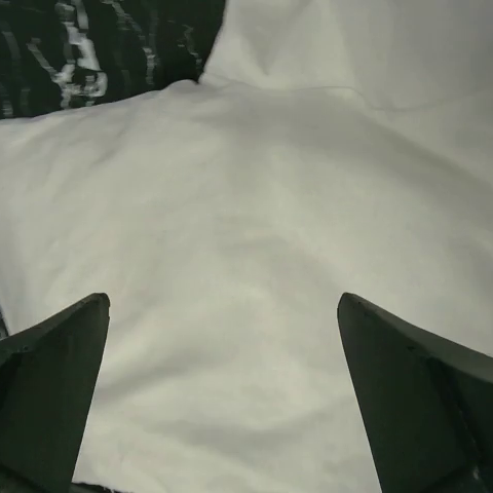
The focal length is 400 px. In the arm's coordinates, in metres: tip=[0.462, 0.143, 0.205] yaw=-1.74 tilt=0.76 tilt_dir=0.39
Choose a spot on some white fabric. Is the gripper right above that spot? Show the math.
White fabric: pixel (224, 205)
Where the gripper would land: (334, 223)
Offset right in the image ~ -0.096 m
Offset up in the image ~ 0.008 m
Image right, in the arm's axes = (cos(yaw), sin(yaw)) = (cos(-1.74), sin(-1.74)) = (-0.168, -0.986)
Image up, in the arm's axes = (-sin(yaw), cos(yaw)) = (0.986, -0.168)
Move = offset right * image right + offset up * image up = -0.096 * (-0.168, -0.986) + 0.008 * (0.986, -0.168) = (0.024, 0.093) m
Goal = tip + move = (0.462, 0.143) + (0.024, 0.093) = (0.486, 0.236) m
Distance to move = sqrt(0.024**2 + 0.093**2) = 0.096 m
Lined up (within 0.02 m)? 0.096 >= 0.02, so no
